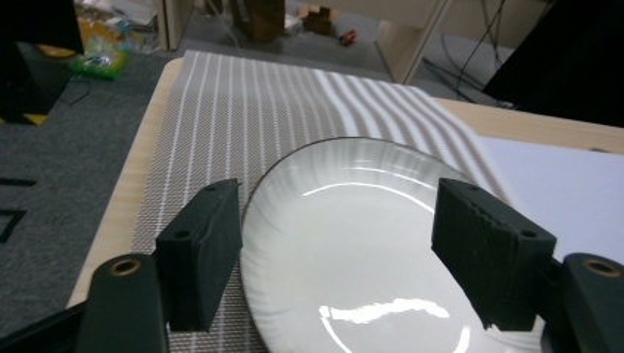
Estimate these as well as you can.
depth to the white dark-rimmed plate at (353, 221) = 22.3 centimeters
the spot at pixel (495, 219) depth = 7.4 centimeters
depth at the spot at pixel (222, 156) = 23.9 centimeters
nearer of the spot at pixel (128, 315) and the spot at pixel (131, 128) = the spot at pixel (128, 315)
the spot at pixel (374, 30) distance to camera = 226.0 centimeters
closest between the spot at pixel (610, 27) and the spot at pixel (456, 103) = the spot at pixel (456, 103)
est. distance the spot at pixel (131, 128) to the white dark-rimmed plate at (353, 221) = 111.4 centimeters
